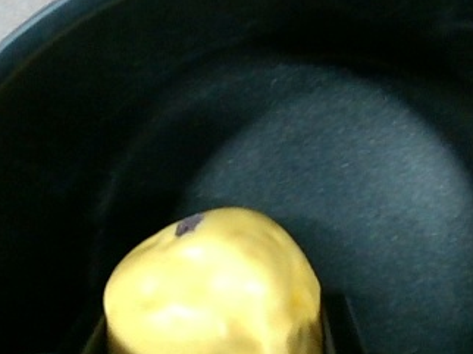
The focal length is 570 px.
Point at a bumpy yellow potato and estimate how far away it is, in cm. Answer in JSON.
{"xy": [212, 303], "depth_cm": 12.4}
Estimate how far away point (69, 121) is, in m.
0.144
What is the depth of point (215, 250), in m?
0.130
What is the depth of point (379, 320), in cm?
17.4
